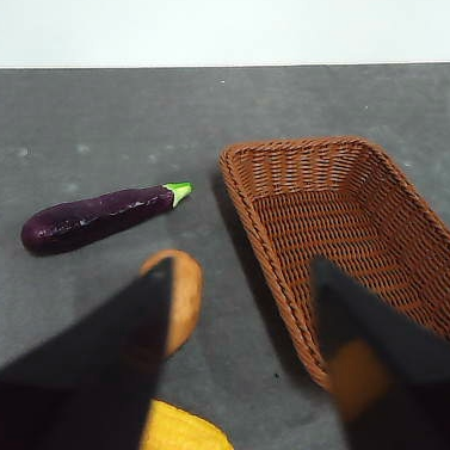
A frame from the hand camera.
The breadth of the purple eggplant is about 3.8 centimeters.
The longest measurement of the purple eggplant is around 16.2 centimeters.
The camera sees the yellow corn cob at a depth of 35.2 centimeters.
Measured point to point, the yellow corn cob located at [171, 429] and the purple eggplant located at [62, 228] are 21.0 centimeters apart.
